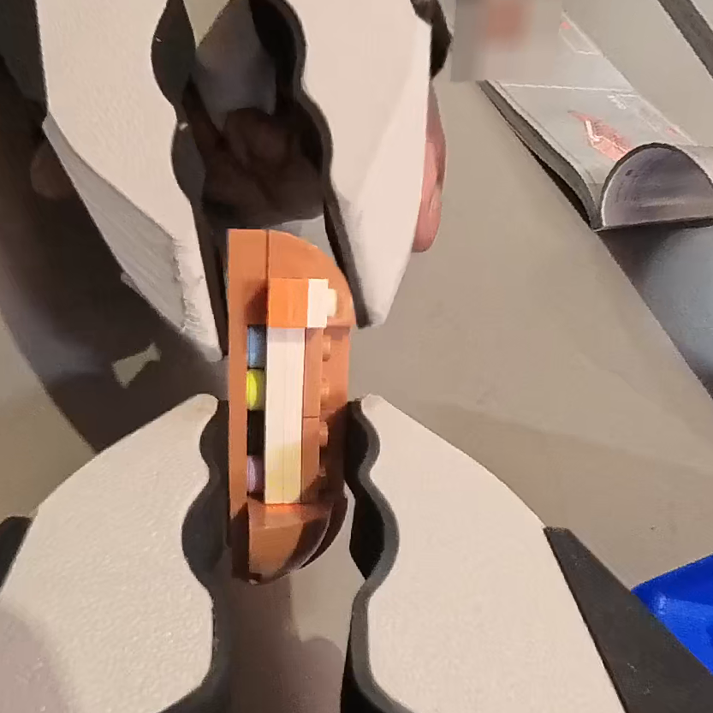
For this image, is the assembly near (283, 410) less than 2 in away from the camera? nope
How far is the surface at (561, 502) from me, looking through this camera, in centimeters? 23.3 cm
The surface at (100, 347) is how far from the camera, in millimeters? 196 mm
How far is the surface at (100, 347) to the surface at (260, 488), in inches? 3.9 in
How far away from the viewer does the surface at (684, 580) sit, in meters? 0.151 m
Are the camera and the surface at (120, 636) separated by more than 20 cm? nope
